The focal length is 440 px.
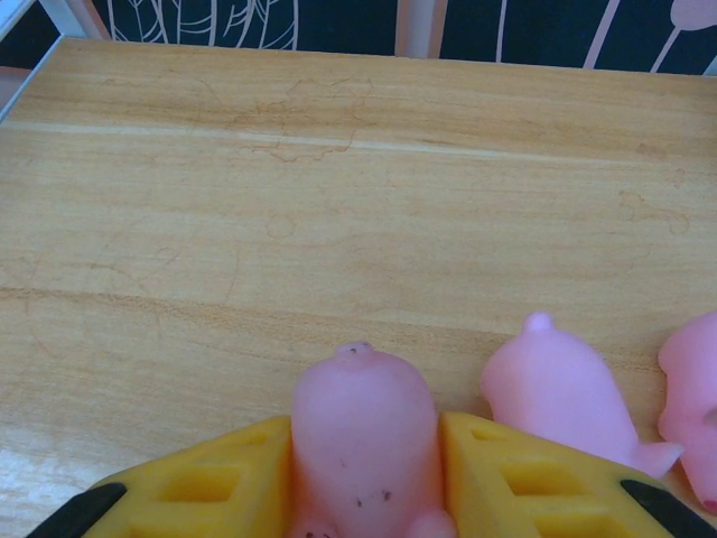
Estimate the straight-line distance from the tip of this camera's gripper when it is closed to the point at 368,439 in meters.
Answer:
0.02

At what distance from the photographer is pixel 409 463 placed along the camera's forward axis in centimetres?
7.8

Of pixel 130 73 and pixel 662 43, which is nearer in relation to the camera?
pixel 130 73

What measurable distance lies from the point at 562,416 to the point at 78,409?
0.401 feet

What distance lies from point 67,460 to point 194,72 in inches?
5.97

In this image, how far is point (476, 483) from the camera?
0.06 metres

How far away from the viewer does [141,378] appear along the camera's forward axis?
4.82 inches

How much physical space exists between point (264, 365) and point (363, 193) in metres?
0.07

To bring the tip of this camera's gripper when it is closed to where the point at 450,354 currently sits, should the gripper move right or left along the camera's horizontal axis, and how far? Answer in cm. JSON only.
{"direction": "right", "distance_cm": 2.4}

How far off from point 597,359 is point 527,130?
100 millimetres

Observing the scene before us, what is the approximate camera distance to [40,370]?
12.4 centimetres

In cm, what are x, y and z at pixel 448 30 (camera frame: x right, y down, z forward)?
(8.2, -21.9, 39.7)

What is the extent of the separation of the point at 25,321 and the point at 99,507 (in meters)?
0.10

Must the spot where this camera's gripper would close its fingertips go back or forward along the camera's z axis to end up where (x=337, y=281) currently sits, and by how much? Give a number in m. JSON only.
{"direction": "forward", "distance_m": 0.043}

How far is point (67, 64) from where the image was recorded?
0.623 ft

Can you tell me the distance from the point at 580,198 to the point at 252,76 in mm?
136

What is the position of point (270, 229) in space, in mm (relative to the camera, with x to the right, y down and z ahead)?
(-29, -15, 146)

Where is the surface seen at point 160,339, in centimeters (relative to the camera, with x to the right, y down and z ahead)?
(-5.7, 1.9, 12.8)

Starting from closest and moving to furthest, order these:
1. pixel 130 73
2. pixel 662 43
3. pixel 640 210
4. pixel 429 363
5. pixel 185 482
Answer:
1. pixel 185 482
2. pixel 429 363
3. pixel 640 210
4. pixel 130 73
5. pixel 662 43

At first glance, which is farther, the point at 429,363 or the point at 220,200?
the point at 220,200

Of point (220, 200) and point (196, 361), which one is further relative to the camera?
point (220, 200)

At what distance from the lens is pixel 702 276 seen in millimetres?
134

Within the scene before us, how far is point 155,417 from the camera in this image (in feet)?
0.38

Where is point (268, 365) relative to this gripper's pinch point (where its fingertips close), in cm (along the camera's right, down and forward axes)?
(-2.7, -0.9, 3.0)

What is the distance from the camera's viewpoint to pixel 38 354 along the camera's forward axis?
126 millimetres

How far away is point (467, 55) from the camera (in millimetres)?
415

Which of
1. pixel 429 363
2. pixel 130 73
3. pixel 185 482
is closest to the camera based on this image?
pixel 185 482
